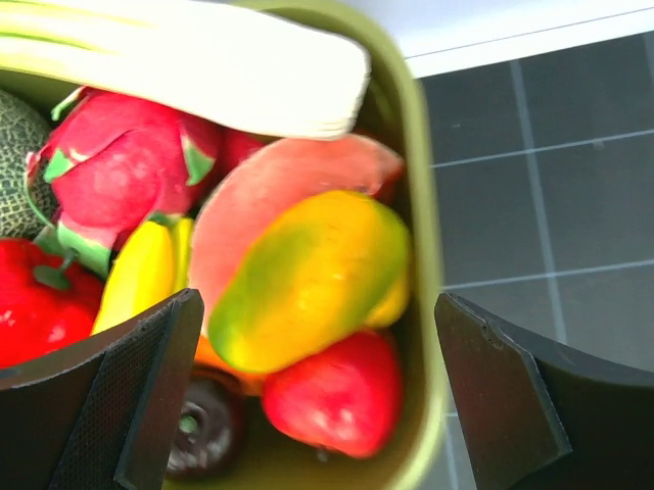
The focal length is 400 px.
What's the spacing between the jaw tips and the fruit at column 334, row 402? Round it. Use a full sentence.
The fruit at column 334, row 402 is located 0.08 m from the end effector's fingertips.
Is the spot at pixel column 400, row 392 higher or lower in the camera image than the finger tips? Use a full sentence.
In the camera image, the spot at pixel column 400, row 392 appears lower than the finger tips.
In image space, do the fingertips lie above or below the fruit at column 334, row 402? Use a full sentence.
In the image, the fingertips are above the fruit at column 334, row 402.
